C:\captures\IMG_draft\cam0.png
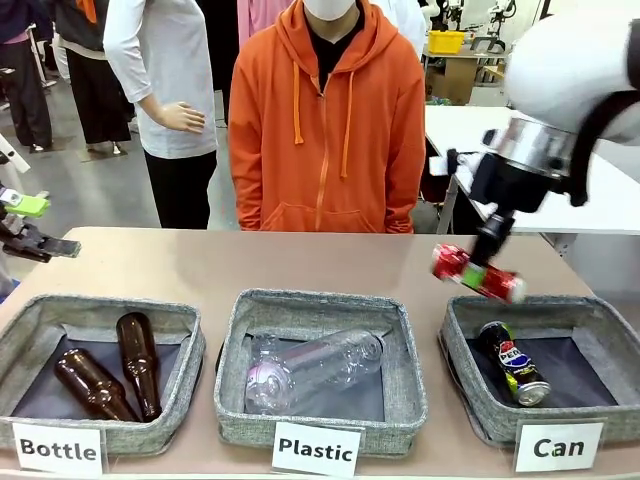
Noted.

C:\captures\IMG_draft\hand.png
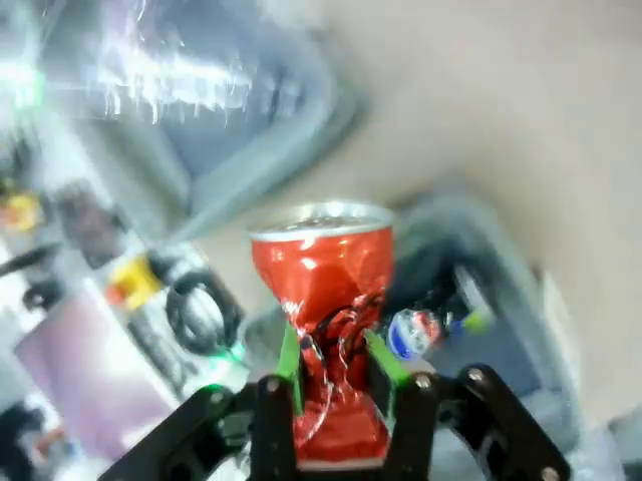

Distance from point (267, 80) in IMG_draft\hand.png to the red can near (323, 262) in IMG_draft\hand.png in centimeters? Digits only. 22.6
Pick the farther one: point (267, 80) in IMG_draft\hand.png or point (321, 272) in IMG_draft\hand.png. point (267, 80) in IMG_draft\hand.png
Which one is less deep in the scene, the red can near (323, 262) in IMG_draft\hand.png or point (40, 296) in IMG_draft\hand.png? red can near (323, 262) in IMG_draft\hand.png
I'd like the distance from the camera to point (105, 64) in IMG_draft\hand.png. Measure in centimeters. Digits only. 29.8
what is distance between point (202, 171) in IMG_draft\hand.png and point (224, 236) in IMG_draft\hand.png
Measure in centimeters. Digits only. 7.1
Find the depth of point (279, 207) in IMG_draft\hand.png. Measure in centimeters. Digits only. 33.8
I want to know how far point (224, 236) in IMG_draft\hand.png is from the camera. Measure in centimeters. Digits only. 36.6
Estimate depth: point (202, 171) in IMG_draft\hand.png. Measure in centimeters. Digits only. 33.8
